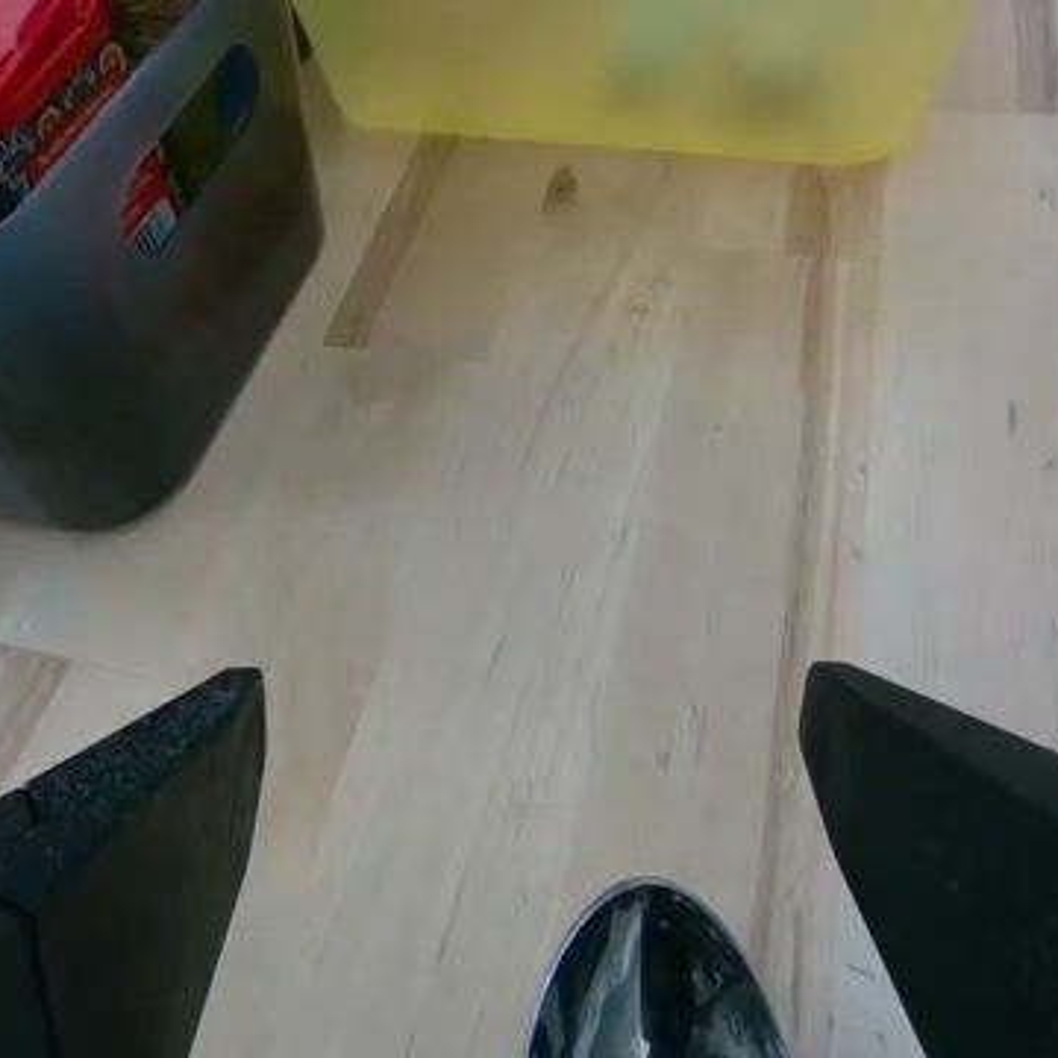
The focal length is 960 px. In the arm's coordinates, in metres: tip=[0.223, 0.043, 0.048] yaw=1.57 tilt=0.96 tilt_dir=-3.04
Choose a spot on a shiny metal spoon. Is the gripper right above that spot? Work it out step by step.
Shiny metal spoon: pixel (656, 985)
Going straight down, the gripper lands at: (565, 863)
Error right in the picture ≈ 0.012 m
Error up in the picture ≈ -0.023 m
Picture right, in the arm's axes = (cos(yaw), sin(yaw)) = (cos(1.57), sin(1.57)) = (0.001, 1.000)
Picture up, in the arm's axes = (-sin(yaw), cos(yaw)) = (-1.000, 0.001)
Move = error right * picture right + error up * picture up = 0.012 * (0.001, 1.000) + (-0.023) * (-1.000, 0.001) = (0.023, 0.012) m
Target = tip + move = (0.223, 0.043) + (0.023, 0.012) = (0.246, 0.055) m
Distance to move = sqrt(0.023^2 + 0.012^2) = 0.026 m
Lined up (within 0.02 m)? 0.026 >= 0.02, so no
